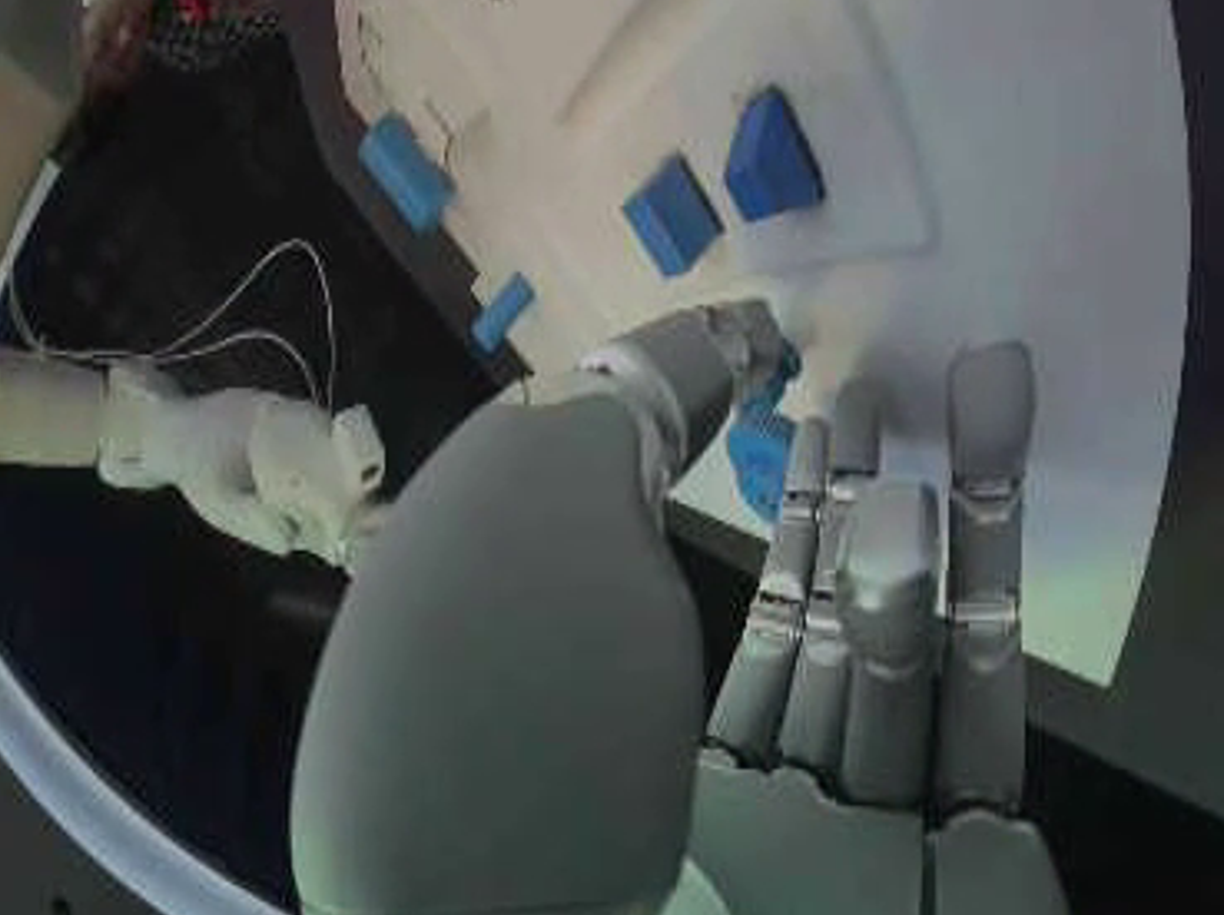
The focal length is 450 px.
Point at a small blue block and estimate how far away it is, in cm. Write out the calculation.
Position in the image: (675, 220)
Edges: (651, 181), (697, 257)
Apparent span = √((697 − 651)² + (257 − 181)²) = 89 px
Real span ≈ 2.1 cm
Distance from the camera = focal length × real span ÷ apparent span = 450 × 2.1 ÷ 89 = 10.6 cm
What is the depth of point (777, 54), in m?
0.073
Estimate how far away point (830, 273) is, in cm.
11.0
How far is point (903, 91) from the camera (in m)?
0.067
